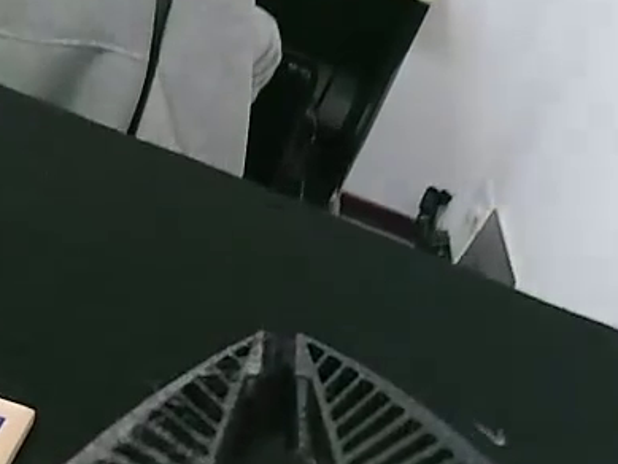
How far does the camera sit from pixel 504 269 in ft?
5.351

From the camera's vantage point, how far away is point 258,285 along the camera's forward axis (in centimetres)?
45.5

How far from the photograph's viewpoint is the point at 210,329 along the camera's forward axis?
0.414m

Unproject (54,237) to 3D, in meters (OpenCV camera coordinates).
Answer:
(-0.150, 0.003, 0.432)

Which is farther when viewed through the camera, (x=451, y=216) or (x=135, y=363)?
(x=451, y=216)

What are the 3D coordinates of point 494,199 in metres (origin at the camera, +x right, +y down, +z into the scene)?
(0.463, -0.081, 1.787)

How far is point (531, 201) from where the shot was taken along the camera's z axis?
1585 mm

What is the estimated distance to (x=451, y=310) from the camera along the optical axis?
0.497 meters

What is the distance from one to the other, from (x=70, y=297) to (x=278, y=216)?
0.553 feet

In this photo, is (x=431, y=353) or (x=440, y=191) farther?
(x=440, y=191)

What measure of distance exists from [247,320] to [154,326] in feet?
0.180

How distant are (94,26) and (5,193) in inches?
11.16

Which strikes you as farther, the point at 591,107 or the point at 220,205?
the point at 591,107

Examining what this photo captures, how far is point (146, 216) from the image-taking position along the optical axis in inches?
18.62

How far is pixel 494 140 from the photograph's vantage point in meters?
1.869

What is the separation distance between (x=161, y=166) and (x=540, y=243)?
1.139m

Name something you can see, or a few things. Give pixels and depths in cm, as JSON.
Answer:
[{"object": "tray", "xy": [5, 425], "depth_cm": 32.8}]

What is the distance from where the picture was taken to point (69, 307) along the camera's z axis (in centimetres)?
39.3
